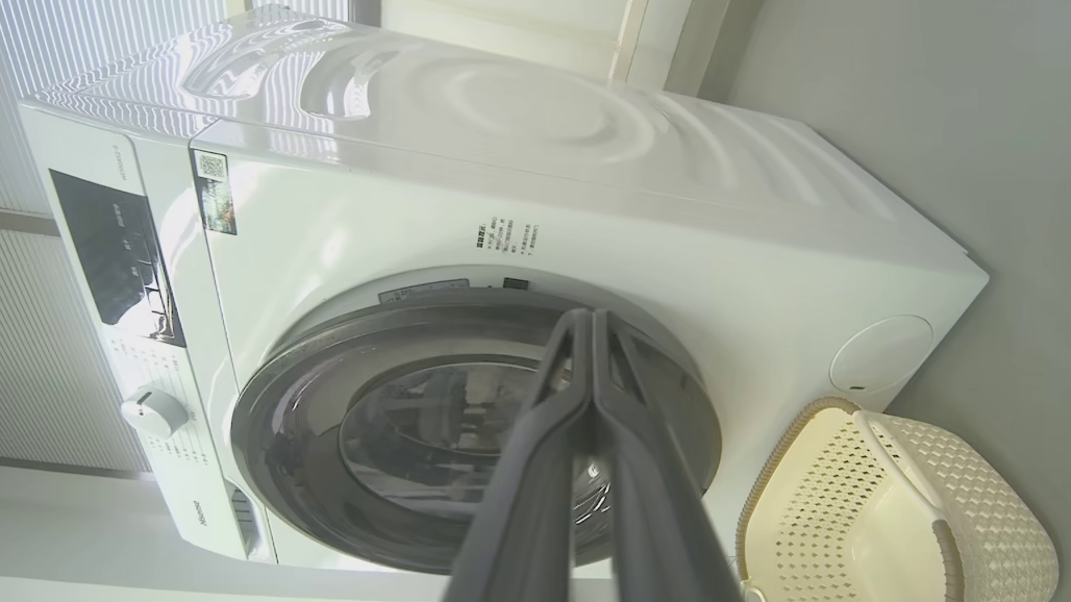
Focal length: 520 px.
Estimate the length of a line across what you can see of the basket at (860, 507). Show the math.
Real size: about 27.9 cm
Edges: (745, 507), (1026, 507)
Apparent size = 1026 - 745 = 281 px
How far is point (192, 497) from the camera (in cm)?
59.1
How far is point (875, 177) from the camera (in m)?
0.677
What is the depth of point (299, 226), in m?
0.389
